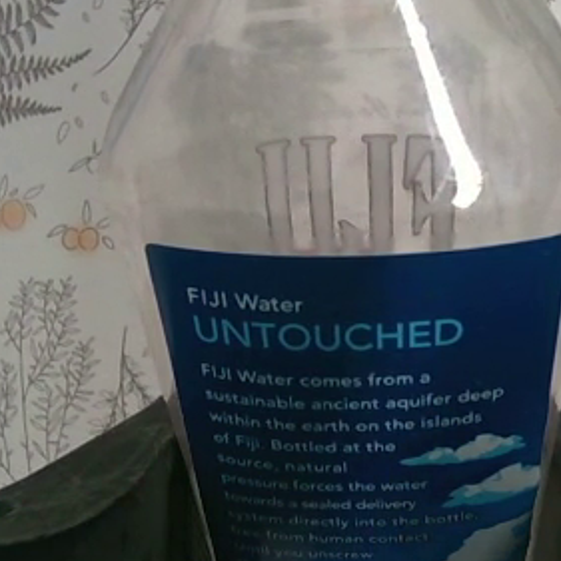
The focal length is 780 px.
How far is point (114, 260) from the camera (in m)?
0.325
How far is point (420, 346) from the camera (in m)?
0.077
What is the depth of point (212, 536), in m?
0.098
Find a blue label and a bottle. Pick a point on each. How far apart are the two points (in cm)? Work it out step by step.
Blue label: at (366, 396), depth ≈ 8.0 cm
Bottle: at (358, 152), depth ≈ 7.2 cm
Difference across the image ≈ 2.4 cm
Depth difference = 8.0 − 7.2 = 0.8 cm
Straight-line distance = √(difference across the image² + depth difference²) = √(2.4² + 0.8²) = 2.5 cm
